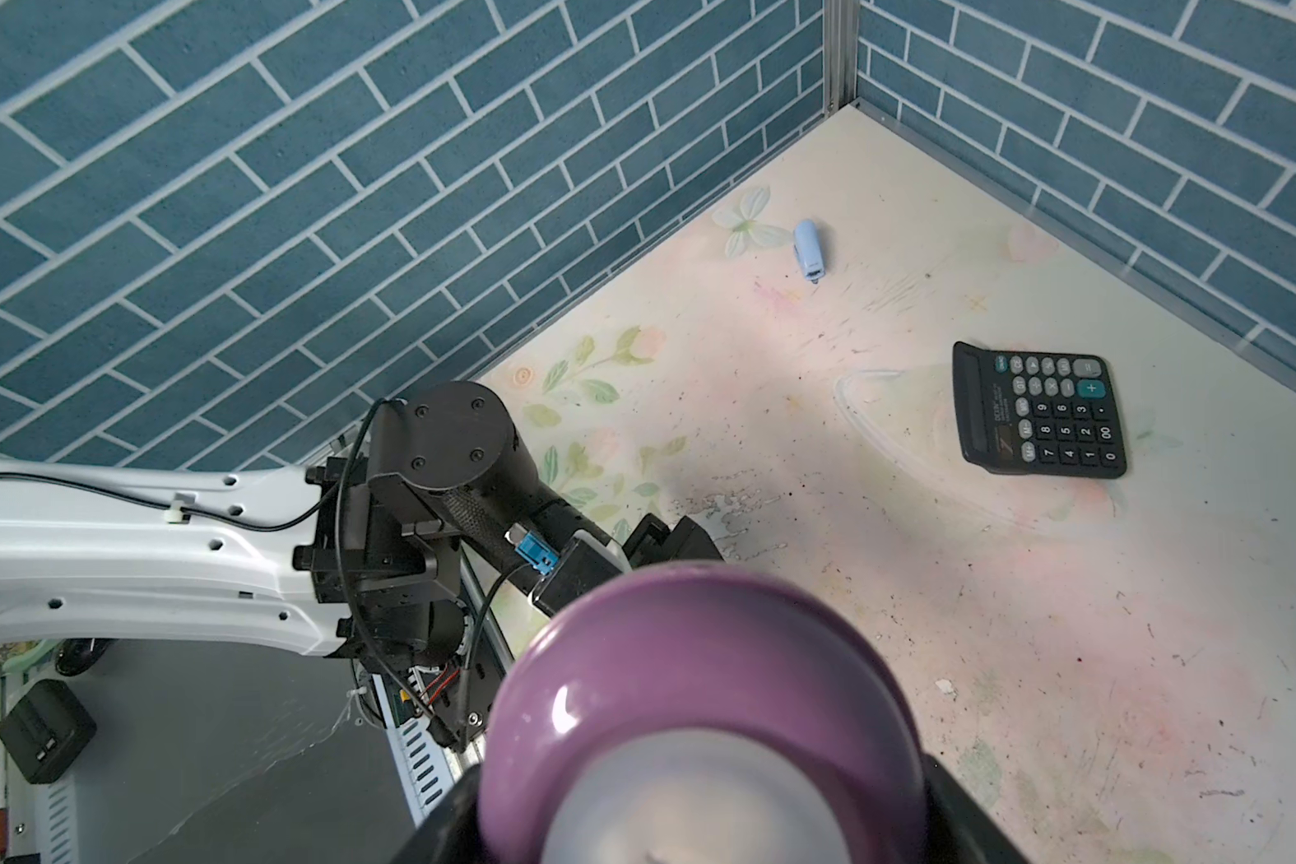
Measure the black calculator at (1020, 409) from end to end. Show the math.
Physical span ≈ 14.7 cm
Opposite edges: (955, 406), (1117, 414)
Apparent span = sqrt((1117 - 955)^2 + (414 - 406)^2) = 162 px
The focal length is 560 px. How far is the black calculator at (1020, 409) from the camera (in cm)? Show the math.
Depth = focal length * physical span / apparent span = 560 * 14.7 / 162 = 50.8 cm
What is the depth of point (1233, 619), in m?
0.440
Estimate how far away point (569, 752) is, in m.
0.073
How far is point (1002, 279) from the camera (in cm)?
59.9
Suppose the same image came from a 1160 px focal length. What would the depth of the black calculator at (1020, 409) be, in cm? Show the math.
Depth = focal length * physical span / apparent span = 1160 * 14.7 / 162 = 105.3 cm
